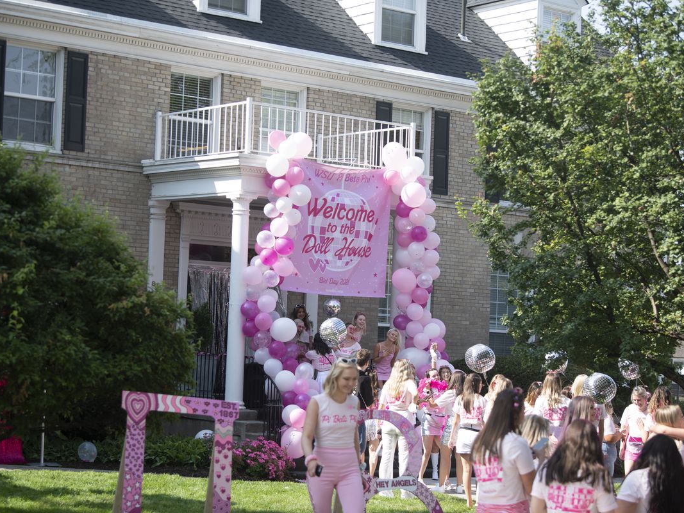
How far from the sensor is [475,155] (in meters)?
20.9

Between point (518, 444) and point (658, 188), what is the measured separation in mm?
7399

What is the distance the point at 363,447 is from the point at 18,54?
30.3ft

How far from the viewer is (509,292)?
15053mm

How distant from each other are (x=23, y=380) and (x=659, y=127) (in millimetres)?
8847

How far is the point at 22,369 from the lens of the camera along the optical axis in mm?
7503

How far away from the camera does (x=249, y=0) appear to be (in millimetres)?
19241

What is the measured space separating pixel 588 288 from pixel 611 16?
368 centimetres

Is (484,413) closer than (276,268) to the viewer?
Yes

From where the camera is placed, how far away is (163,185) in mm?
17343

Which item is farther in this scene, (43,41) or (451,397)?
(43,41)

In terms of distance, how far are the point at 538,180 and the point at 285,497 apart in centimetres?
564

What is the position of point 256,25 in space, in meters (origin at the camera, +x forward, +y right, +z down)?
(19.24, -1.63, -4.42)

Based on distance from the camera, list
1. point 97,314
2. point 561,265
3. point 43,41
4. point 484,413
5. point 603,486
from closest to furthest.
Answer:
1. point 603,486
2. point 97,314
3. point 484,413
4. point 561,265
5. point 43,41

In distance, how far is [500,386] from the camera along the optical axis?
1037 cm

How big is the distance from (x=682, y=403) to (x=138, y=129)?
544 inches

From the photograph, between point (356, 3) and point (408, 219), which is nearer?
point (408, 219)

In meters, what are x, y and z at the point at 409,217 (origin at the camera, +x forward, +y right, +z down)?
(17.21, 1.15, -0.66)

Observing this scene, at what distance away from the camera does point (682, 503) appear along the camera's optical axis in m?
6.10

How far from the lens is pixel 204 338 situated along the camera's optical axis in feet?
58.5

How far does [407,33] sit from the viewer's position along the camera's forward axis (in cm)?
2126

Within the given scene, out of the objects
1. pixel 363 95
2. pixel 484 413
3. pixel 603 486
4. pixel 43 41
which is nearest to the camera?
pixel 603 486

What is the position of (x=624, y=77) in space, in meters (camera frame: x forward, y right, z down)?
(13.25, 3.70, -2.35)
